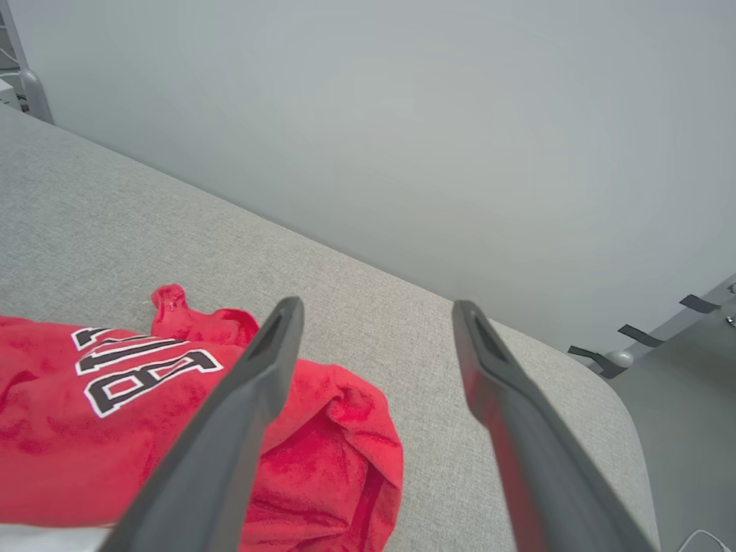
### Looking at this photo, is the point at column 244, row 265 or the point at column 103, row 114 farther from where the picture was taken?
the point at column 103, row 114

### Estimate the distance from the camera to the point at column 555, row 45. Give it in cm. Roughly is fine.
38 centimetres

### Which is more close to camera, the point at column 730, row 485 or the point at column 530, row 497?
the point at column 530, row 497

### nearer the camera? the point at column 696, row 444 or the point at column 639, row 285
the point at column 639, row 285

### Please estimate how far the point at column 555, row 45 lies from the point at column 730, row 485. Give it in cm. Roughly is fine.
107 centimetres

